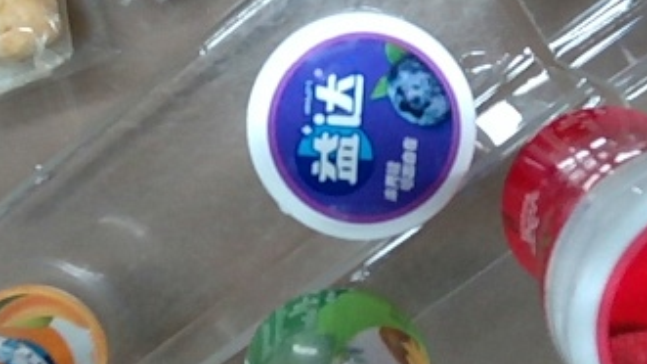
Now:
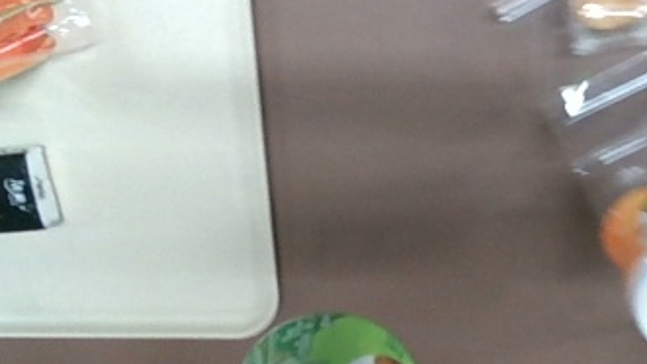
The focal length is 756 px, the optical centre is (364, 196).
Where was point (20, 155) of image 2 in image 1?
out of view
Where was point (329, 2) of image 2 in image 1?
out of view
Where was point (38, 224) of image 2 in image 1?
out of view
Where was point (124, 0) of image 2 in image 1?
out of view
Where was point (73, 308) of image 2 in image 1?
out of view
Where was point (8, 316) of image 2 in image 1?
out of view
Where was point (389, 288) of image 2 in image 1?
out of view
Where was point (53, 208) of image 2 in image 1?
out of view
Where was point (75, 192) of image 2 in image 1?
out of view
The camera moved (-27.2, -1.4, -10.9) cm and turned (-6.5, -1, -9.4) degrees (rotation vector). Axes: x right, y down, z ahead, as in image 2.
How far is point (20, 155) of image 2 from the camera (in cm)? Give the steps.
Same point in image 1: out of view, so can't triangulate
Depth ≈ 48.1 cm
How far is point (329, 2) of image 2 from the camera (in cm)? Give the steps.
Same point in image 1: out of view, so can't triangulate
Depth ≈ 45.9 cm
